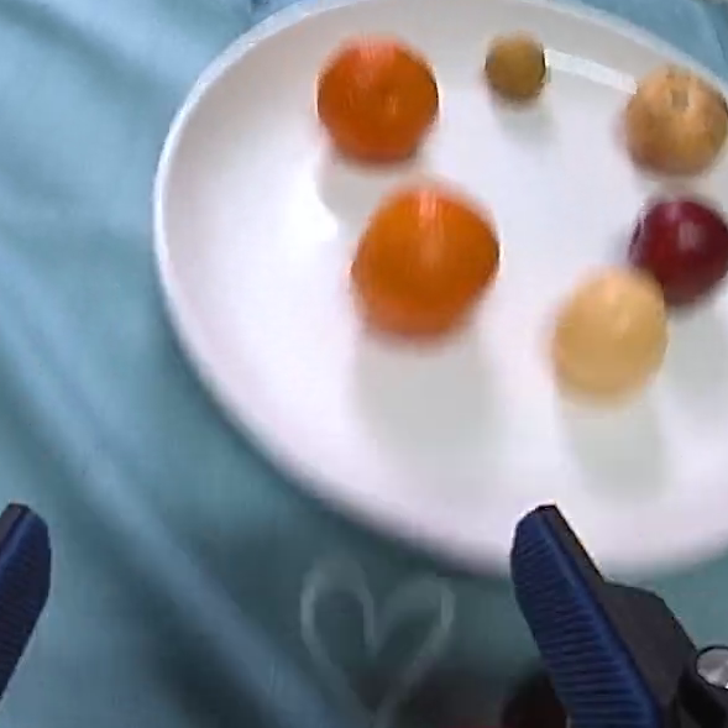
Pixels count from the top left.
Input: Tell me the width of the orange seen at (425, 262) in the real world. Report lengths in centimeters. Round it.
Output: 4 centimeters
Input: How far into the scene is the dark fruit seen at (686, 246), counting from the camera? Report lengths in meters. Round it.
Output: 0.22 meters
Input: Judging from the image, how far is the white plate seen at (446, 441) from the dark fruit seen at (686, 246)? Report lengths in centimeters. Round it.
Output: 10 centimeters
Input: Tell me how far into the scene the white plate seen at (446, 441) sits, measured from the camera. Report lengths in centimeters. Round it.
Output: 22 centimeters
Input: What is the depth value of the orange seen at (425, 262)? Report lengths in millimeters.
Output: 213 millimeters
